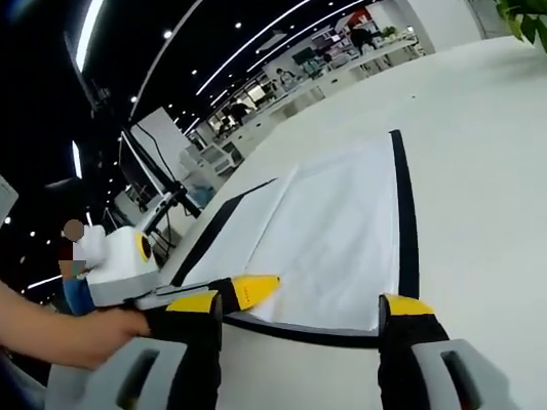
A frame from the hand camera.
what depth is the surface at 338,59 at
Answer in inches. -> ~127.7 in
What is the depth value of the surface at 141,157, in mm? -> ~548 mm
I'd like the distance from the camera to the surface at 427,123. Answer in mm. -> ~256 mm
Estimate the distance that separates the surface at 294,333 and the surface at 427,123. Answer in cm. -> ~33.8 cm
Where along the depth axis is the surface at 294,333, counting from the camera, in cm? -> ~16.2 cm
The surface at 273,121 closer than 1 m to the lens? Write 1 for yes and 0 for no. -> 0
